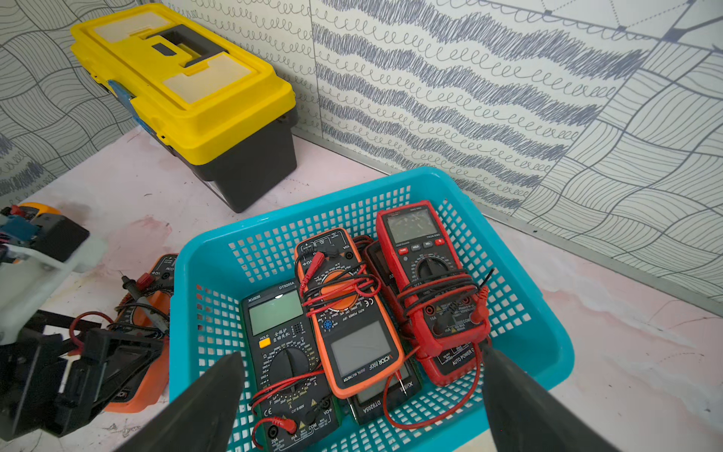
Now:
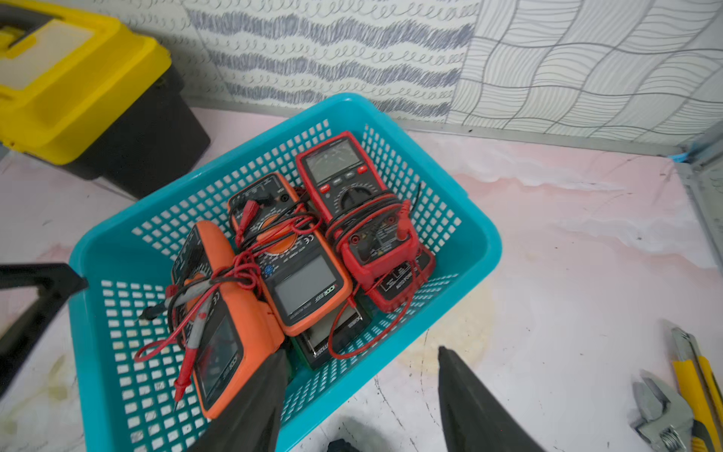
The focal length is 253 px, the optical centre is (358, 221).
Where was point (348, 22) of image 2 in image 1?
[450, 111]
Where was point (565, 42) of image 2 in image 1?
[656, 187]
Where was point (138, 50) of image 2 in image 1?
[277, 91]
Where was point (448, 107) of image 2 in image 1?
[519, 204]
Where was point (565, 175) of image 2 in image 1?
[629, 310]
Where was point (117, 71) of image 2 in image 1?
[257, 103]
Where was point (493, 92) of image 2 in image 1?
[569, 206]
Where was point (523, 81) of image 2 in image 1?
[603, 207]
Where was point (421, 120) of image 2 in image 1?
[488, 206]
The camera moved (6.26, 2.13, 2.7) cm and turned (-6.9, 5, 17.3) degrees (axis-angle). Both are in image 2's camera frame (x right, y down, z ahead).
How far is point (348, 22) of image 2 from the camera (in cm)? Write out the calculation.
Same point in image 1: (450, 111)
Lens distortion: small, but non-square pixels can throw off triangulation
Estimated depth ≈ 34.7 cm
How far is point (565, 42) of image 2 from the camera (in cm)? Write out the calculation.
Same point in image 1: (656, 187)
Lens distortion: small, but non-square pixels can throw off triangulation
Estimated depth ≈ 32.0 cm
